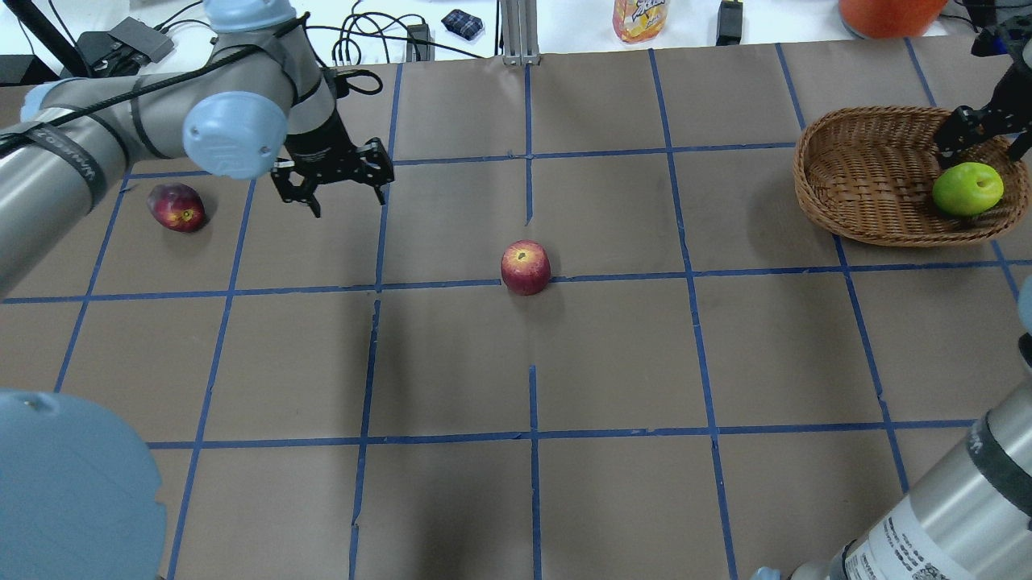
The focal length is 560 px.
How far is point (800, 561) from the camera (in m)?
0.707
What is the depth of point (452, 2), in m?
1.271
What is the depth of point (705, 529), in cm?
72.4
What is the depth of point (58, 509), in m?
0.221
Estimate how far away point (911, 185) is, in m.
0.900
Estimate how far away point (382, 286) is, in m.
0.900
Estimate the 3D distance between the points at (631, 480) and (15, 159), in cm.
71.1
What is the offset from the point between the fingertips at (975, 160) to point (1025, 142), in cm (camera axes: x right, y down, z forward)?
3.5, -1.6, -4.0
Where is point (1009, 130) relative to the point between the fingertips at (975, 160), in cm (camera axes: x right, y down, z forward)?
-0.9, -2.4, -6.5
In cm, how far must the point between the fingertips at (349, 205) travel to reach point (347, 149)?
12.2
